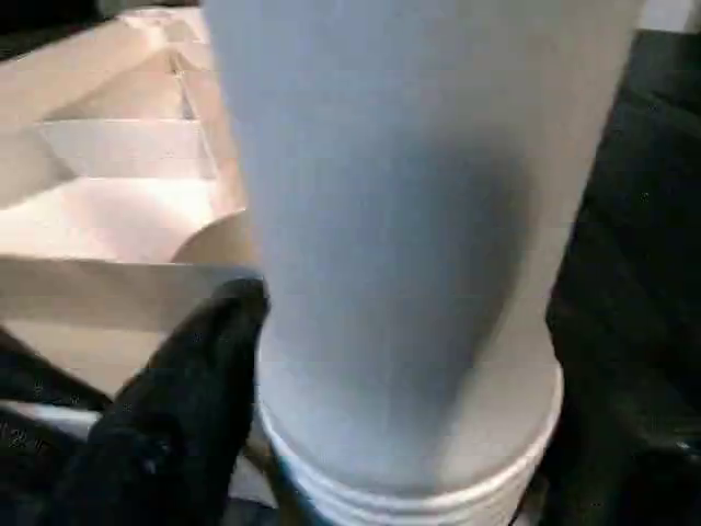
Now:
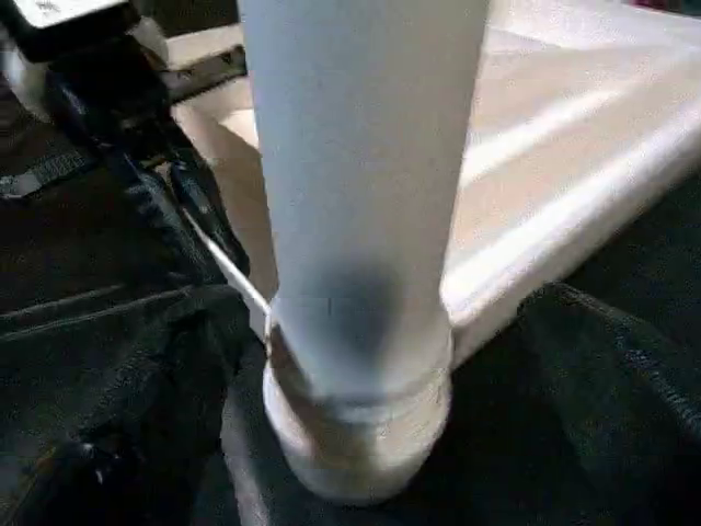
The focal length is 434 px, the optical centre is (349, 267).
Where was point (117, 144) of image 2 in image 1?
out of view
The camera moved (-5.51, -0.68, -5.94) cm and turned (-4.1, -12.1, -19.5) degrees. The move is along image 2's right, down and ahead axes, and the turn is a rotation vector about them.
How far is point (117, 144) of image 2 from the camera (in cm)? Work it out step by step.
Same point in image 1: out of view, so can't triangulate
Estimated depth ≈ 21.2 cm
